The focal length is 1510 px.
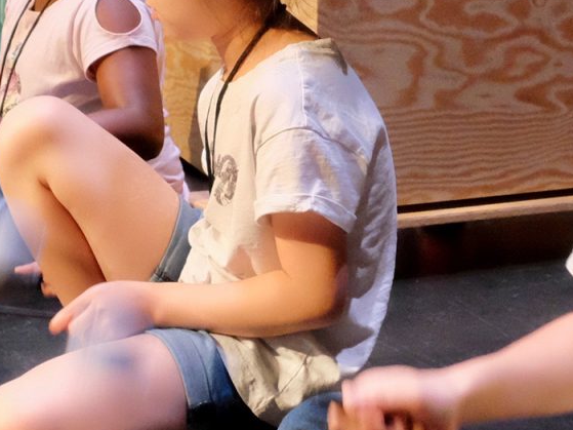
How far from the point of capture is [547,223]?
4416 millimetres

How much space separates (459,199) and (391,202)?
1.71m

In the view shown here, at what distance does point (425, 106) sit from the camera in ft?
12.6

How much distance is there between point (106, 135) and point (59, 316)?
1.99 ft

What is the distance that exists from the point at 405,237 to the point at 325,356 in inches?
68.3

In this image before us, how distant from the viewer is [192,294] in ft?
7.22

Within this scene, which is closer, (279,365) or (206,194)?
(279,365)

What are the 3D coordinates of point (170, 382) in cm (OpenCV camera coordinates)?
(-18, 26, 242)

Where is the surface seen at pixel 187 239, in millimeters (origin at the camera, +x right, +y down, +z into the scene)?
(-175, 43, 2679)

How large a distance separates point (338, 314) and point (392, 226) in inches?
7.5

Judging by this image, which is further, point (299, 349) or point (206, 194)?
point (206, 194)

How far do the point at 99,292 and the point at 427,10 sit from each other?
183 centimetres

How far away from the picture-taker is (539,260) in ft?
13.3

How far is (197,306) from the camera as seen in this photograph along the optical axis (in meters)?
2.19

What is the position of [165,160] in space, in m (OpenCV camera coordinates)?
(-0.26, -0.12, 3.22)

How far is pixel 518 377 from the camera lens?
1.46 meters

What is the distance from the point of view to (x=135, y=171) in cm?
267

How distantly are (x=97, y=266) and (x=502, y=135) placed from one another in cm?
157

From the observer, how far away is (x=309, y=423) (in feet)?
6.03

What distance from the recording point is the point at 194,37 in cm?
234
